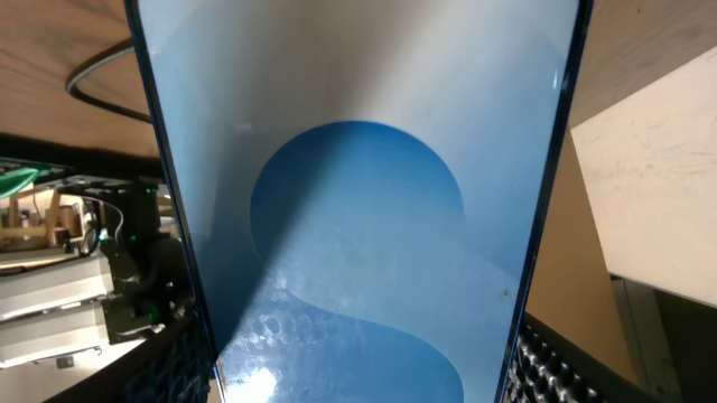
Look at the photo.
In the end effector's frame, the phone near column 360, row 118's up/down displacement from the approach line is 0.06 m up.
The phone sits 0.07 m from the camera.
